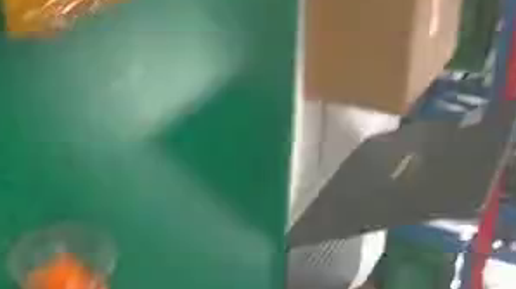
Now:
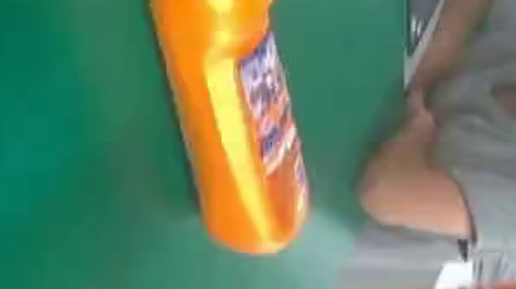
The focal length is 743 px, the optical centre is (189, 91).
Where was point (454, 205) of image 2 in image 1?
out of view
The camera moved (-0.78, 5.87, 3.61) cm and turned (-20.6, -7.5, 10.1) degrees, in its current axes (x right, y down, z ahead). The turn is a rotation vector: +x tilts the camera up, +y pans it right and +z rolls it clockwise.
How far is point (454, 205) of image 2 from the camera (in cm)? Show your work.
Match in image 1: out of view, so can't triangulate
Depth by eye ≈ 85.6 cm
